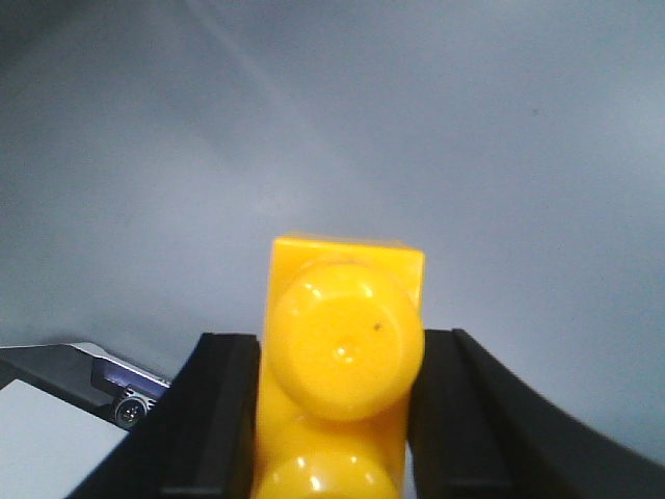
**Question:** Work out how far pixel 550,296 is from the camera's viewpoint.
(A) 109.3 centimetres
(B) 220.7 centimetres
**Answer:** A

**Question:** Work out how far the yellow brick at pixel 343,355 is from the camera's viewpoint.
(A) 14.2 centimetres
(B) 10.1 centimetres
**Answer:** B

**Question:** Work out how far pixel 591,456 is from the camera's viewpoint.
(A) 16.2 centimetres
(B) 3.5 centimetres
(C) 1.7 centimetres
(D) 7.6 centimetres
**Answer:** D

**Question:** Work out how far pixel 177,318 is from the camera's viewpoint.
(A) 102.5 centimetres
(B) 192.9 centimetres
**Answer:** A

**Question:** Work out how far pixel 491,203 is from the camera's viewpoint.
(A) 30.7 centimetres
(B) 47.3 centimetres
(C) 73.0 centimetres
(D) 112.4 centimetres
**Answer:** D

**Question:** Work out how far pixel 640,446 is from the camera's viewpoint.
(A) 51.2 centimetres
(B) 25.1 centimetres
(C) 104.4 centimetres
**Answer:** C

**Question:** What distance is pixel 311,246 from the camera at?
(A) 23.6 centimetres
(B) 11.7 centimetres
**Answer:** B

